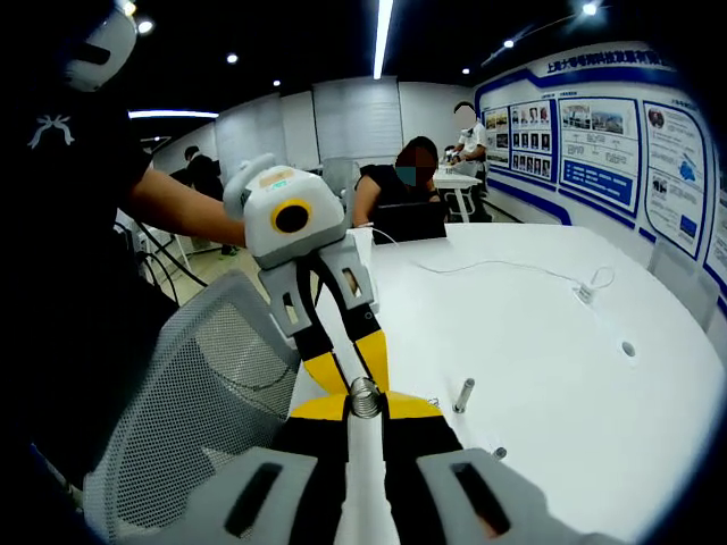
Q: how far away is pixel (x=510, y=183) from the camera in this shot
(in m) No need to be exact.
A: 3.1 metres
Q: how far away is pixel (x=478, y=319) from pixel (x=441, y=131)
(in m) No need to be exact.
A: 4.7 metres
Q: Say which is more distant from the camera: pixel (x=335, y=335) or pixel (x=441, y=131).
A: pixel (x=441, y=131)
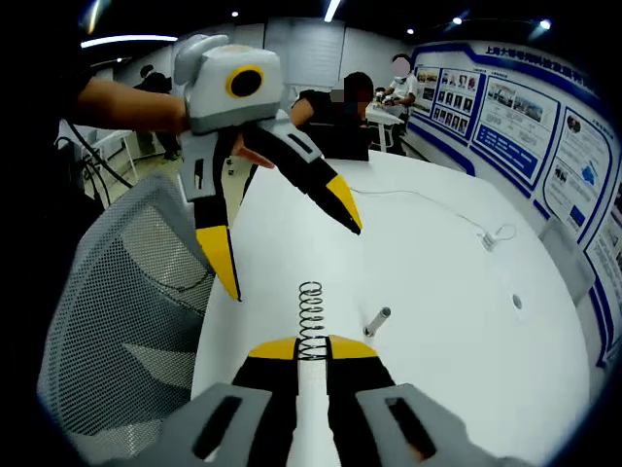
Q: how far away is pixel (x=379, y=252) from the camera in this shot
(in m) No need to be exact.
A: 0.3 metres
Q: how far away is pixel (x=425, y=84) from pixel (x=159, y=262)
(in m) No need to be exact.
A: 4.5 metres
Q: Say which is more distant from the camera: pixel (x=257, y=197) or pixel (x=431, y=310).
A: pixel (x=257, y=197)
